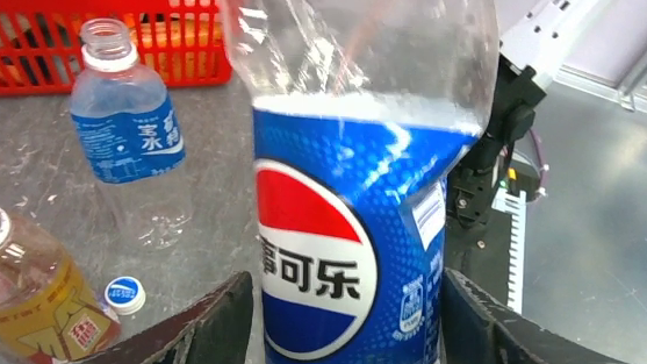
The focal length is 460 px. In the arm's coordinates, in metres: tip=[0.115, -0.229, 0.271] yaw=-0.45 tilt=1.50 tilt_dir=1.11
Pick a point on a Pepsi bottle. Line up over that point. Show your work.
Pepsi bottle: at (361, 45)
Where the gripper would land: (345, 284)
Offset right in the image ≈ -0.009 m, after correcting for the viewing angle (in raw pixels, the point is right of the landing spot)
Offset up in the image ≈ 0.018 m
Image right, in the arm's axes = (cos(yaw), sin(yaw)) = (cos(-0.45), sin(-0.45)) = (0.900, -0.435)
Image up, in the arm's axes = (-sin(yaw), cos(yaw)) = (0.435, 0.900)
Move = offset right × image right + offset up × image up = -0.009 × (0.900, -0.435) + 0.018 × (0.435, 0.900) = (0.000, 0.020) m
Goal = tip + move = (0.115, -0.229) + (0.000, 0.020) = (0.115, -0.209) m
Length of the move = √(0.000² + 0.020²) = 0.02000 m
Already lined up (within 0.02 m)? 0.02000 ≥ 0.02, so no
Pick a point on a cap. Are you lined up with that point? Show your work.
Cap: at (124, 292)
Where the gripper would land: (345, 284)
Offset right in the image ≈ -0.151 m
Offset up in the image ≈ 0.109 m
Image right, in the arm's axes = (cos(yaw), sin(yaw)) = (cos(-0.45), sin(-0.45)) = (0.900, -0.435)
Image up, in the arm's axes = (-sin(yaw), cos(yaw)) = (0.435, 0.900)
Move = offset right × image right + offset up × image up = -0.151 × (0.900, -0.435) + 0.109 × (0.435, 0.900) = (-0.088, 0.164) m
Goal = tip + move = (0.115, -0.229) + (-0.088, 0.164) = (0.027, -0.065) m
Length of the move = √((-0.088)² + 0.164²) = 0.186 m
Lined up (within 0.02 m)? 0.186 ≥ 0.02, so no
